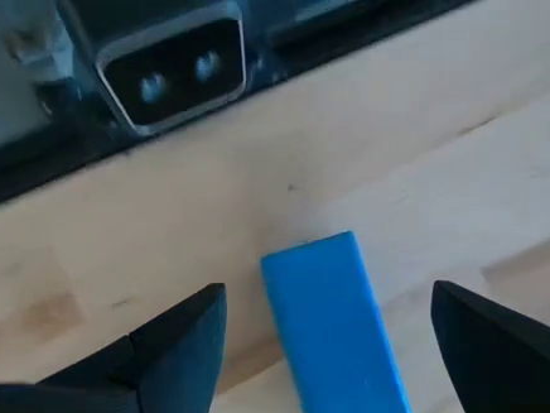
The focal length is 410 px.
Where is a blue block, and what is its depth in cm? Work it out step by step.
Pixel: (356, 409)
Endpoints: (288, 358), (382, 328)
Apparent span = sqrt((382 - 288)**2 + (358 - 328)**2) = 99 px
Real span ~ 3.0 cm
Distance = focal length * real span / apparent span = 410 * 3.0 / 99 = 12.4 cm
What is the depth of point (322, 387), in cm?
12.1
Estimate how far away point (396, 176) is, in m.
0.169
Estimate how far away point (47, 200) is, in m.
0.152
